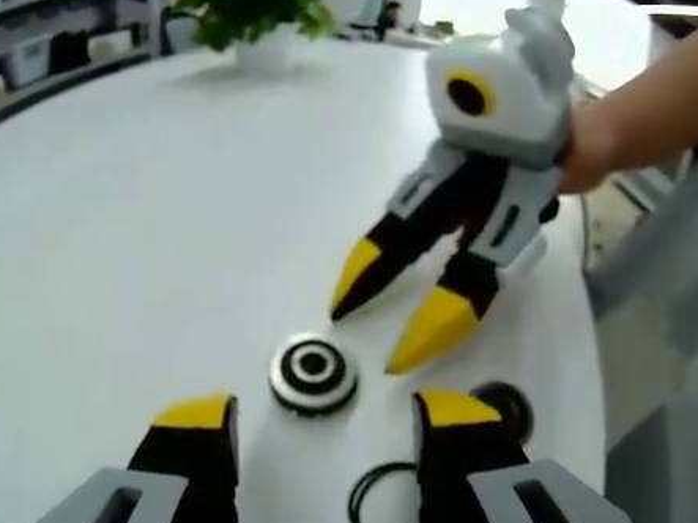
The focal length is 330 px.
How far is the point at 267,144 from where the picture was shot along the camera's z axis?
0.37m

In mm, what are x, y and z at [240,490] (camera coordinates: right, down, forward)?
(-45, 103, 118)

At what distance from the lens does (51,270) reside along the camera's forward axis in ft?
0.61

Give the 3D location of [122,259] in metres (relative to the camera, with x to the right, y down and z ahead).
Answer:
(-0.167, 0.001, 0.207)

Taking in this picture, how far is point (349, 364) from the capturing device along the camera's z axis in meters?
0.16

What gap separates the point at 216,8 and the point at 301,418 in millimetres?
737

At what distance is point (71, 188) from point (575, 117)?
0.46 m

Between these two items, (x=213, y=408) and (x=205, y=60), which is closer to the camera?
(x=213, y=408)

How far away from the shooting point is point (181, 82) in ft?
1.98

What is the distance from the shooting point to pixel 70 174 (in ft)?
0.94

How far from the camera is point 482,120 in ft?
0.49

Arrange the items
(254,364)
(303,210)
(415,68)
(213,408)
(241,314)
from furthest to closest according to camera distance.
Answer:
1. (415,68)
2. (303,210)
3. (241,314)
4. (254,364)
5. (213,408)

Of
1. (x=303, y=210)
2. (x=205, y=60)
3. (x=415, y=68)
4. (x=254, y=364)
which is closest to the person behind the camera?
(x=254, y=364)

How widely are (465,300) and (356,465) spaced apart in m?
0.09

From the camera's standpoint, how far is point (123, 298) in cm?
18.3

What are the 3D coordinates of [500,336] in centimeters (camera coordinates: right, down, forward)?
(10.0, 5.0, 20.1)

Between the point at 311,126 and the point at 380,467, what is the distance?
16.04 inches

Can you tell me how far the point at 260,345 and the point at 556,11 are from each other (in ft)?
18.46

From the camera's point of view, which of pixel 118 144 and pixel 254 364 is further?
pixel 118 144

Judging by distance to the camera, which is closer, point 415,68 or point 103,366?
point 103,366

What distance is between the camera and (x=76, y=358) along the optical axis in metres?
0.14

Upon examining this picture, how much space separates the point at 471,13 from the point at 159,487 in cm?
539.8

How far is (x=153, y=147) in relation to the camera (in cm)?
34.5
